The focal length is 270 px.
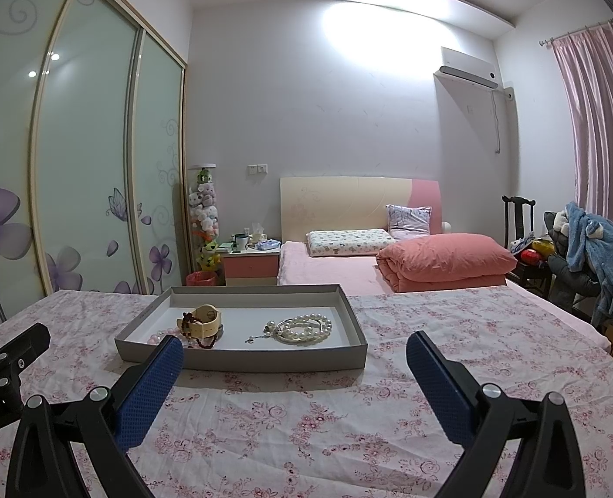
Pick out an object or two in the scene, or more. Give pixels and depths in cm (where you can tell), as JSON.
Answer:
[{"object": "bed", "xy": [340, 267], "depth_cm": 170.0}, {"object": "tray", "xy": [279, 359], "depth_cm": 28.8}, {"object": "bangle", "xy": [207, 320]}, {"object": "folded pink quilt", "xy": [444, 259], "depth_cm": 118.8}, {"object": "wardrobe", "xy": [100, 150], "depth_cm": 109.4}]

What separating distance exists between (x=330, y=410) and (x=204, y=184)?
7.155 feet

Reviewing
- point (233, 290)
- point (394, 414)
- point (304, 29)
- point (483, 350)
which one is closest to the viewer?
point (394, 414)

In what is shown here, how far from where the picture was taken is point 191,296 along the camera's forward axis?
18.91 inches

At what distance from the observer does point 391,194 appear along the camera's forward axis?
2.31m

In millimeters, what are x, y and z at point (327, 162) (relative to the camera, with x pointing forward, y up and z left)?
(2316, 770, -194)

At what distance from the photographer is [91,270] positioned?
106.2 cm

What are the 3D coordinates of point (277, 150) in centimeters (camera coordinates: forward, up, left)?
(227.4, 87.2, 24.9)

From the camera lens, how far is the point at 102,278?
114.8 cm

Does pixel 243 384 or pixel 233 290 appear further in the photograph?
pixel 233 290

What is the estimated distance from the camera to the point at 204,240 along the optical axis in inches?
87.34

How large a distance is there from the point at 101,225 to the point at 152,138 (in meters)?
0.84

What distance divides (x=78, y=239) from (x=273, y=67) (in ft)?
7.13

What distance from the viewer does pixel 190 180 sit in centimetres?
218.9

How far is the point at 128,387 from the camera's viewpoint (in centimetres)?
6.2

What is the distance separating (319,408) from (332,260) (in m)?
1.63

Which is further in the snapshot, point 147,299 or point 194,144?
point 194,144

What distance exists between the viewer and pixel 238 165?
7.476 feet
